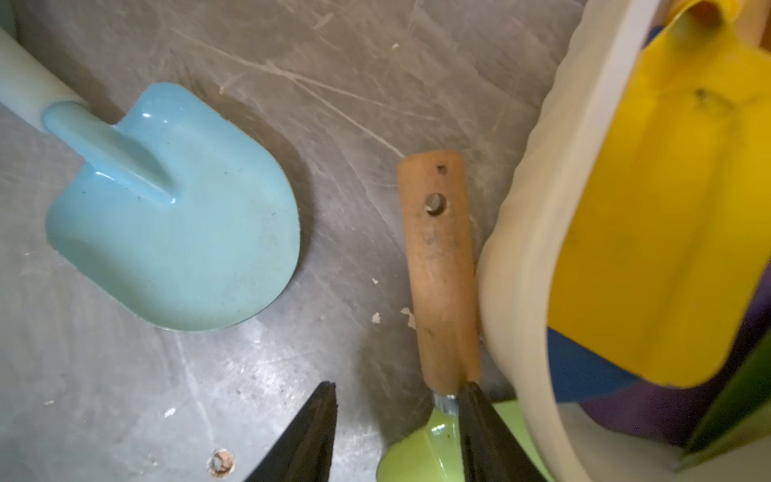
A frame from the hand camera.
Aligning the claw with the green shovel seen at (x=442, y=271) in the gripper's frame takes 2 cm to the right and 4 cm up.
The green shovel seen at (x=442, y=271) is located 4 cm from the end effector's fingertips.
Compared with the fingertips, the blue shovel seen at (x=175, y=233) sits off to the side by 9 cm to the left.
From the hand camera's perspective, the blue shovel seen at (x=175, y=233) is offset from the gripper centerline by 4 cm up.
